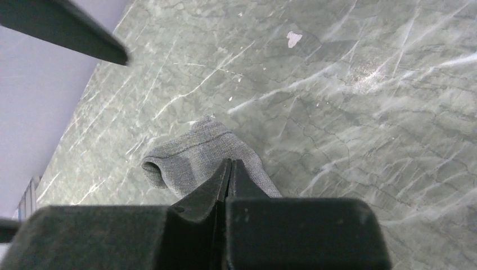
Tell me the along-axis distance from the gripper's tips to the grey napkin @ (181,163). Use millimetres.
7
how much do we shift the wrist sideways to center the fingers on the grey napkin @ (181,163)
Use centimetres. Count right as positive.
-3
